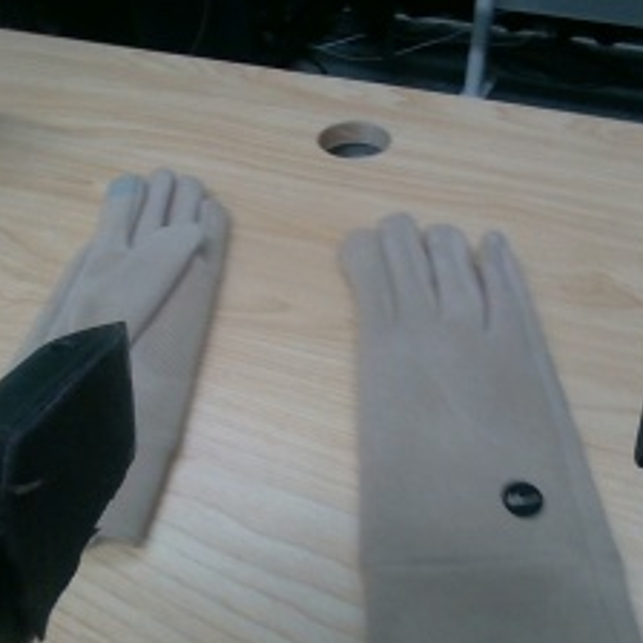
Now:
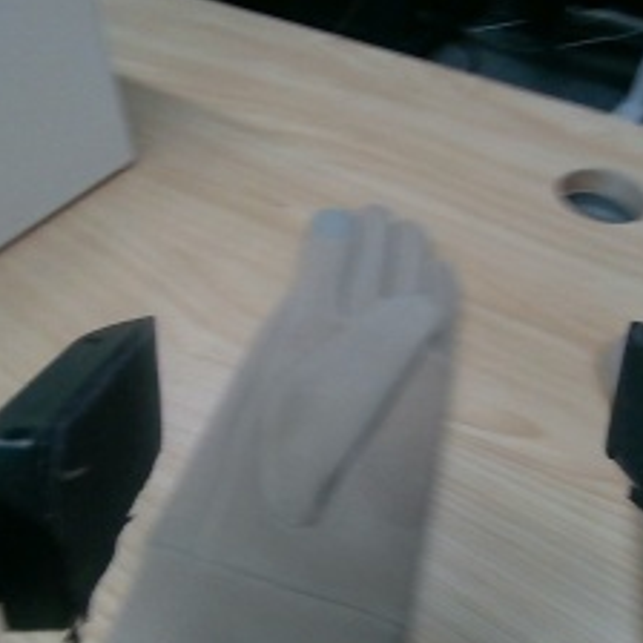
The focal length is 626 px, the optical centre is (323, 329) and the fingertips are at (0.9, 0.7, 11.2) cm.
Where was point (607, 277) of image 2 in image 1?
[349, 195]
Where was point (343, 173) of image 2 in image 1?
[141, 152]
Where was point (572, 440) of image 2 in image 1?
[315, 308]
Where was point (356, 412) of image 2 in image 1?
[140, 313]
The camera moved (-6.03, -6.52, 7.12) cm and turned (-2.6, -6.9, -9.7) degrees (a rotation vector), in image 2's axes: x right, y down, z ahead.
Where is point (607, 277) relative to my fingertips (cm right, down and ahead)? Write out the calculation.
Match in image 1: (349, 195)
Lens distortion: small
Corrected for the turn = (349, 195) rotated by (2.6, 6.9, 9.7) degrees = (451, 176)
Disparity in x = 451 - 607 = -156 px
Pixels from centre = 451 - 323 = 128 px
Depth = (focal length * move right - pixels from centre * move ahead) / disparity = (626 * (-6.03) - 128 * 7.12) / (-156) = (-3774.78 - 911.36) / (-156) = -4686.14 / (-156) = 30.0 cm
Right of the camera = (x - centre x) * depth / focal length = (607 - 323) * 30.0 / 626 = 13.6 cm
Down from the camera = (y - centre y) * depth / focal length = (277 - 329) * 30.0 / 626 = -2.5 cm
From the fingertips = (right, down, depth) - fingertips = (13.6, -2.5, 30.0) - (0.9, 0.7, 11.2) = (12.7, -3.2, 18.8) cm
If I closed now, would that point be between the fingertips? no
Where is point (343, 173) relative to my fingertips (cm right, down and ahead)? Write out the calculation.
Match in image 1: (141, 152)
Lens distortion: small
Corrected for the turn = (141, 152) rotated by (2.6, 6.9, 9.7) degrees = (252, 104)
Disparity in x = 252 - 343 = -91 px
Pixels from centre = 252 - 323 = -71 px
Depth = (focal length * move right - pixels from centre * move ahead) / disparity = (626 * (-6.03) - (-71) * 7.12) / (-91) = (-3774.78 - (-505.52)) / (-91) = -3269.26 / (-91) = 35.9 cm
Right of the camera = (x - centre x) * depth / focal length = (343 - 323) * 35.9 / 626 = 1.1 cm
Down from the camera = (y - centre y) * depth / focal length = (173 - 329) * 35.9 / 626 = -8.9 cm
From the fingertips = (right, down, depth) - fingertips = (1.1, -8.9, 35.9) - (0.9, 0.7, 11.2) = (0.2, -9.6, 24.7) cm
If I closed now, would that point be between the fingertips? no
